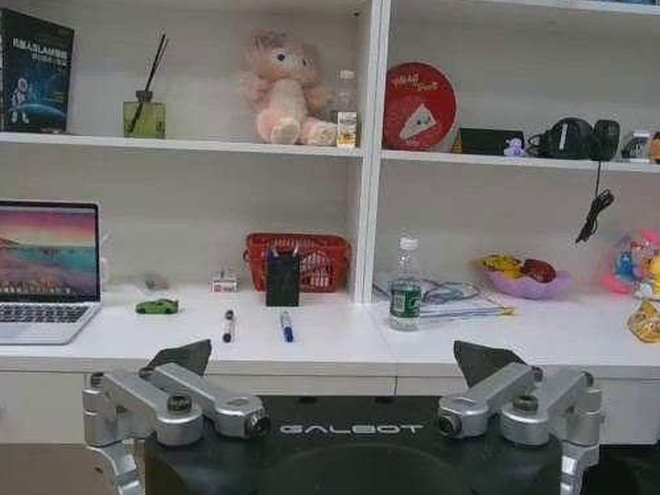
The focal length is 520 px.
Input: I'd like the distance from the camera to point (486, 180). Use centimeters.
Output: It's about 141.4 centimeters away.
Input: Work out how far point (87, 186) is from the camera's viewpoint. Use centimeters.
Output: The depth is 129.7 centimeters.
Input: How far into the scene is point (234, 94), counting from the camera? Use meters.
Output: Somewhere near 1.294 meters.
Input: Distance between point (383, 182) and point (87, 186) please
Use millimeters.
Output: It comes to 771 millimeters.
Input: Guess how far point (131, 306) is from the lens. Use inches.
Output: About 41.9 inches.
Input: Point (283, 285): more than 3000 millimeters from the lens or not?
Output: nope
